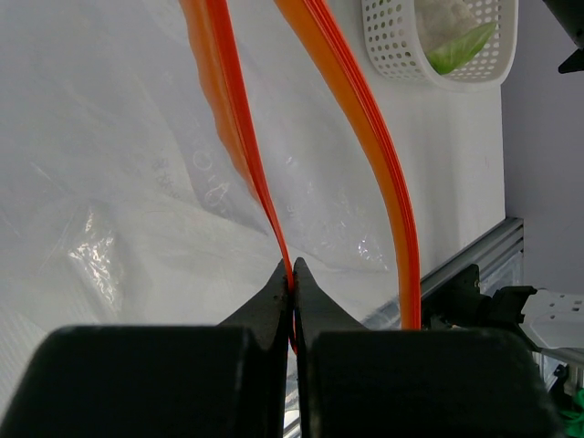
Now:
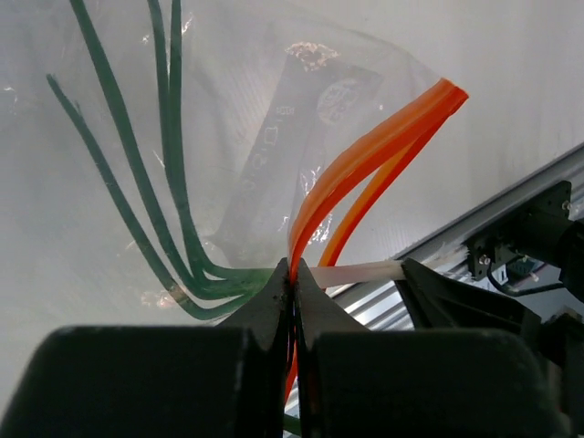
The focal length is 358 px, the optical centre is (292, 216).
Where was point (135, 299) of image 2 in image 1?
hidden
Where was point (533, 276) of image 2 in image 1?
hidden
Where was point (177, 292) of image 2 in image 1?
hidden
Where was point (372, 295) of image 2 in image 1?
hidden
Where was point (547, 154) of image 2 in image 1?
[459, 243]
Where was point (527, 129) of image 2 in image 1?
[444, 224]
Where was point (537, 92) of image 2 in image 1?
[448, 198]
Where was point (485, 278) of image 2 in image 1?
hidden
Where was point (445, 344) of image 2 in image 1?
on the gripper
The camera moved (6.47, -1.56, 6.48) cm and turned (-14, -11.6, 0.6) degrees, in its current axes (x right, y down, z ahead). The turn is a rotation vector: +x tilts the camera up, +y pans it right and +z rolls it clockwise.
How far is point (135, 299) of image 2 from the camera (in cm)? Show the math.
Match in image 1: hidden, so can't triangulate
Depth by eye ≈ 28.9 cm
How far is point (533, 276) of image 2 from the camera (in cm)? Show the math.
Match in image 1: hidden, so can't triangulate
Depth by eye ≈ 53.9 cm
